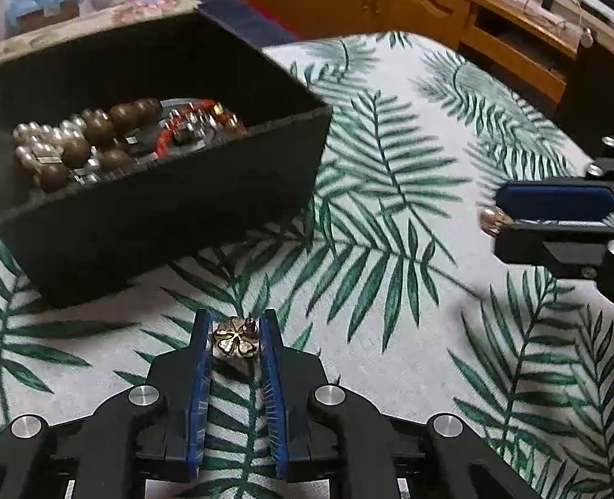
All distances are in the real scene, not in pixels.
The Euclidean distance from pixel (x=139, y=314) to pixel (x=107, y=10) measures 1293 millimetres.
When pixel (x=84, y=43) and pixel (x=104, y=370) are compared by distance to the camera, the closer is pixel (x=104, y=370).
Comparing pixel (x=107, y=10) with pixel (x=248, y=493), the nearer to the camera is pixel (x=248, y=493).
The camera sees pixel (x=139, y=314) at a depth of 136 millimetres.
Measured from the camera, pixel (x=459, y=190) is 217 millimetres away.
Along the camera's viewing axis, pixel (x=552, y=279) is 190 millimetres out.
